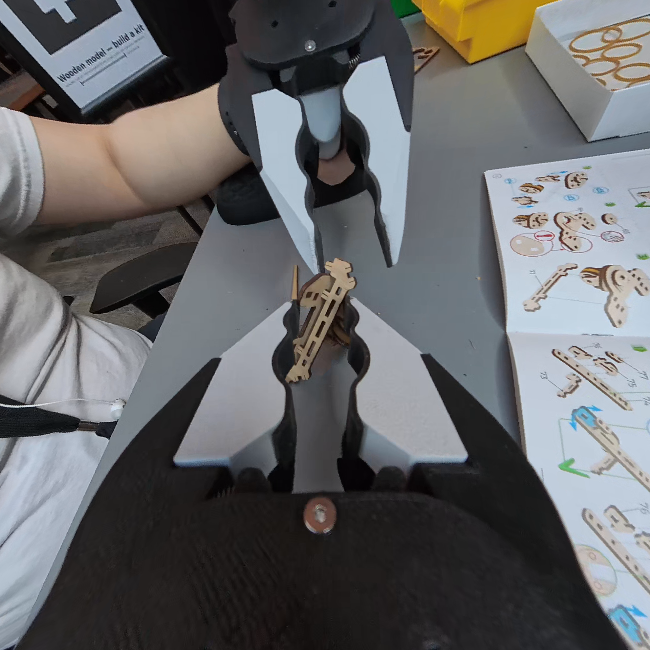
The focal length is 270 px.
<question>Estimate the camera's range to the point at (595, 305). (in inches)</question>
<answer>Its depth is about 6 in.</answer>
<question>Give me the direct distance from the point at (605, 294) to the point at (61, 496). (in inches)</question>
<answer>I get 16 in.</answer>
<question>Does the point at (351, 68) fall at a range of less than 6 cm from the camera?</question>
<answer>No.</answer>
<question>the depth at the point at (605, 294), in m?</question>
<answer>It's roughly 0.14 m from the lens.</answer>
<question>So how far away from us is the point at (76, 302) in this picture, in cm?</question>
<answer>164 cm, roughly.</answer>
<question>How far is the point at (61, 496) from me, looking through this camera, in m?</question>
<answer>Estimated at 0.23 m.</answer>
